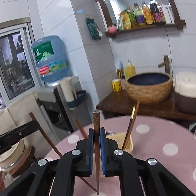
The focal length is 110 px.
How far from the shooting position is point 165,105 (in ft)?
2.057

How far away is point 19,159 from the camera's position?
459 millimetres

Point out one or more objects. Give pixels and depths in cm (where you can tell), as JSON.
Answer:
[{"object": "rice cooker", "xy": [191, 93]}, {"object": "pale wooden utensil holder", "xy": [119, 139]}, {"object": "woven basin", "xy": [149, 88], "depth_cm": 60.5}, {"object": "round table", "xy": [176, 140], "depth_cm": 36.8}]

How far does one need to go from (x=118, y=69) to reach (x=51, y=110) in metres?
0.741

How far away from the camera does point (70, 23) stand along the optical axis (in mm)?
709

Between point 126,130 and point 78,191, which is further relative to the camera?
point 126,130

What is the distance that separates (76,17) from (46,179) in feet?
3.028

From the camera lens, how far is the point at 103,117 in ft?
3.299

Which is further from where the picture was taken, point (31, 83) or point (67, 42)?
point (31, 83)

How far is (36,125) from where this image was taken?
154 millimetres

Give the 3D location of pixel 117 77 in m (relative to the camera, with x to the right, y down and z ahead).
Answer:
(0.207, -0.226, 1.147)

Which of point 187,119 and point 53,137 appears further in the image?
point 53,137

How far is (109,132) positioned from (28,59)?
983 mm

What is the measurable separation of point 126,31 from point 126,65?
0.356 m

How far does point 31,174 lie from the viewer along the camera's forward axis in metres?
0.048

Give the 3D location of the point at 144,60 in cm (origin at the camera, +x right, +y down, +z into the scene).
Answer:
(43.5, -35.3, 92.8)

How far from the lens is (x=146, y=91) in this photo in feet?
2.046

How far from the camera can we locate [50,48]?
722 millimetres
